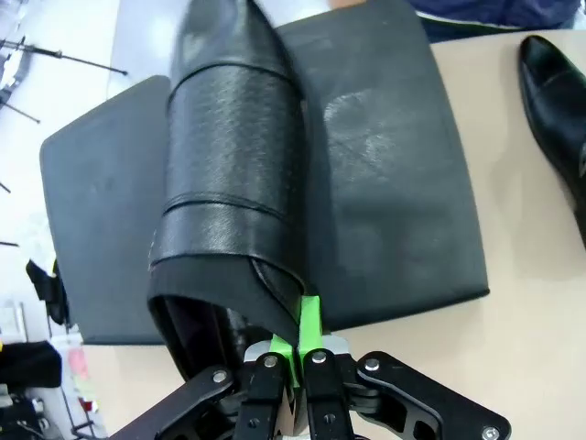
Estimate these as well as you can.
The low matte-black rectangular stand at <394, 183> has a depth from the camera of 0.235 m.
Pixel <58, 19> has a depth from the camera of 1.991 m.
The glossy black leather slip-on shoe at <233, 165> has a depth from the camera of 0.136 m.
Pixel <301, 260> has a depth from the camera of 0.148 m.
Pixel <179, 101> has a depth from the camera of 0.158 m.
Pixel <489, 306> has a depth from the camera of 0.279 m.
